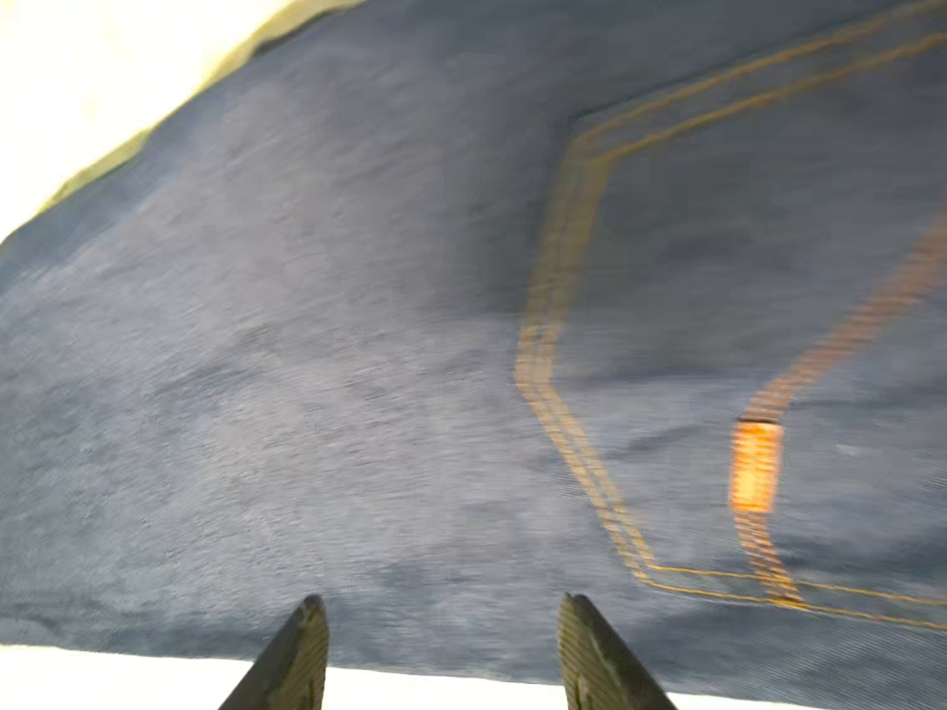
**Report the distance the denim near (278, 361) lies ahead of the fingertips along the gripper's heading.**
It's 10.3 cm.

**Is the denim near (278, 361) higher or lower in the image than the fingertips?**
The denim near (278, 361) is higher in the image.

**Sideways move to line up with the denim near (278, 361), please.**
Should be 6.7 cm left.

